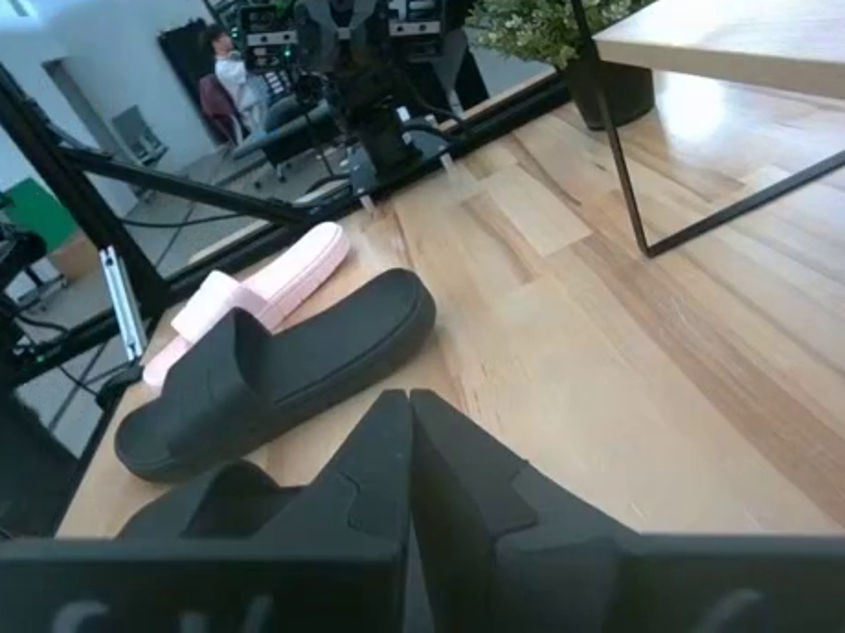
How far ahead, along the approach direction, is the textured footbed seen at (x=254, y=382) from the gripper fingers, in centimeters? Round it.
27 cm or so.
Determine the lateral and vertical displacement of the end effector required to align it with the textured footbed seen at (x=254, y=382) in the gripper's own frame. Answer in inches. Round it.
The gripper should go 3 in left and 6 in down.
